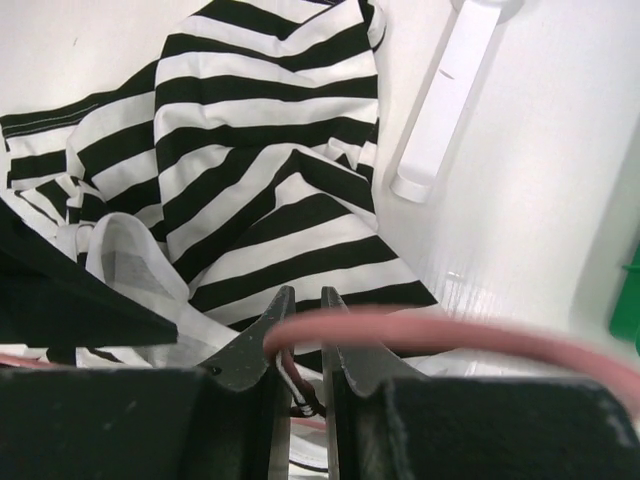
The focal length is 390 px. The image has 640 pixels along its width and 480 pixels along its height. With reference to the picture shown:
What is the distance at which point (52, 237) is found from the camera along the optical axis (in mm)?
313

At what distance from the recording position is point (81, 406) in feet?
0.105

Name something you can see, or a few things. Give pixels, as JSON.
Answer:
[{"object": "hanger", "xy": [449, 335]}]

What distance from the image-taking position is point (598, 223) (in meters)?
0.294

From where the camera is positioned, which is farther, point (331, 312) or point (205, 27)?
point (205, 27)

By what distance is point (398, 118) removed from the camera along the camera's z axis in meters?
0.311

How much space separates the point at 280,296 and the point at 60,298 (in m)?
0.086

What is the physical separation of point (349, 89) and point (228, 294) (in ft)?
0.586

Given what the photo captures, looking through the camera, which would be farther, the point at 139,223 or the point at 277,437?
the point at 139,223

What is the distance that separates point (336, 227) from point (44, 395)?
0.234m

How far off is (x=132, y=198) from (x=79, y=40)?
16.7 cm

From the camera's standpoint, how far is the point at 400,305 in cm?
27.4

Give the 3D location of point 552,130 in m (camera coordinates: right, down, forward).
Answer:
(0.181, -0.088, 0.302)

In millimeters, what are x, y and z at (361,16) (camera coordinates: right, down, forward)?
(31, -170, 291)

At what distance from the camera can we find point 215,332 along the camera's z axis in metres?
0.262

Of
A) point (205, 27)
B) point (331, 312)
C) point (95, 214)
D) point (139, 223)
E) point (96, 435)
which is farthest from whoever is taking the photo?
point (205, 27)

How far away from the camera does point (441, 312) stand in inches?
11.39

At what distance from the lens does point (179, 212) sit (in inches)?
11.09
